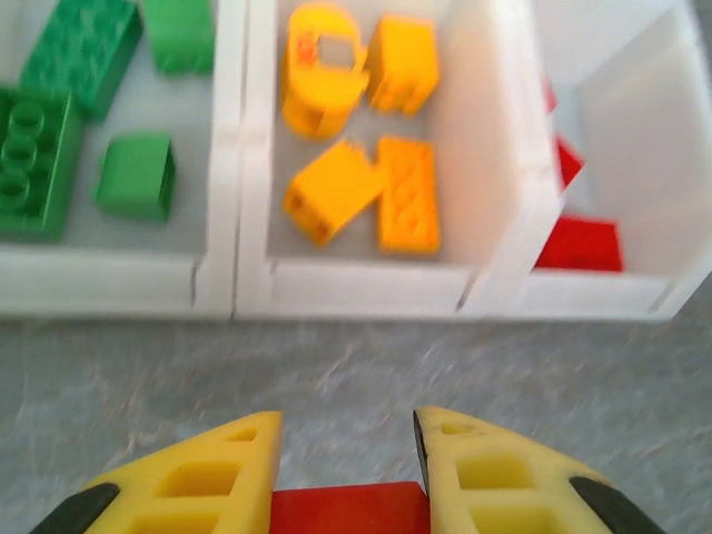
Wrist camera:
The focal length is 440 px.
depth gap the table at x=335, y=367 vs the red brick at x=348, y=512 ... 149 millimetres
the bins at x=223, y=295 camera distance ... 176 millimetres
point x=550, y=51 depth estimate ... 270 millimetres
point x=612, y=208 depth from viewpoint ... 272 millimetres
point x=549, y=279 depth estimate ... 211 millimetres
